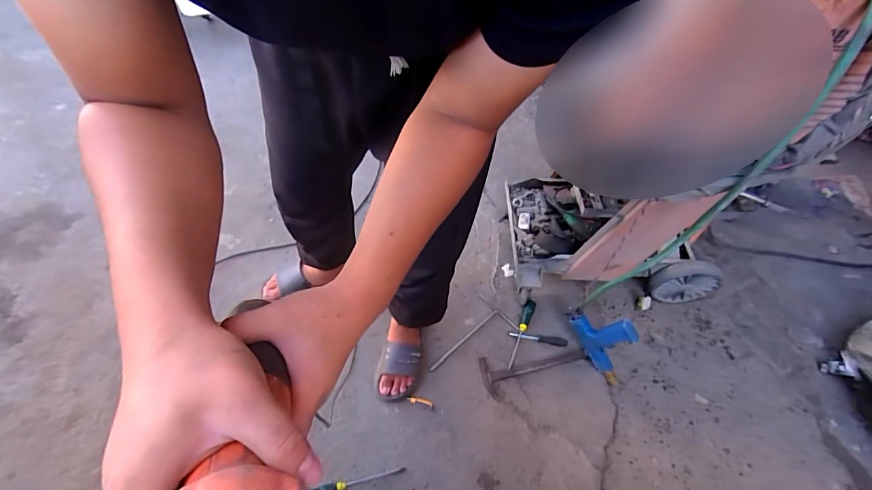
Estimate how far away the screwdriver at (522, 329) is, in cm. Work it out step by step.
Edge pixels: (531, 299), (508, 368)
Actual size across the line of sight ≈ 21.5 cm
Size in the image = √((531 − 508)² + (368 − 299)²) = 73 px
Focal length ≈ 410 px
Depth = focal length × actual size ÷ size in the image = 410 × 21.5 ÷ 73 = 120.8 cm
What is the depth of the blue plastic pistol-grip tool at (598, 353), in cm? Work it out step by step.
Edge pixels: (613, 322), (613, 385)
Actual size across the line of sight ≈ 17.0 cm
Size in the image = 385 − 322 = 63 px
Depth = focal length × actual size ÷ size in the image = 410 × 17.0 ÷ 63 = 110.6 cm
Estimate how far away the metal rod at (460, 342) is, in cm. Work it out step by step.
Edge pixels: (429, 371), (495, 310)
Actual size across the line of sight ≈ 26.1 cm
Size in the image = √((495 − 429)² + (371 − 310)²) = 90 px
Depth = focal length × actual size ÷ size in the image = 410 × 26.1 ÷ 90 = 118.9 cm
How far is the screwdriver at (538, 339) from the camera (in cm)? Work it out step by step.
Edge pixels: (508, 331), (568, 343)
Actual size across the line of sight ≈ 17.7 cm
Size in the image = √((568 − 508)² + (343 − 331)²) = 61 px
Depth = focal length × actual size ÷ size in the image = 410 × 17.7 ÷ 61 = 119.0 cm
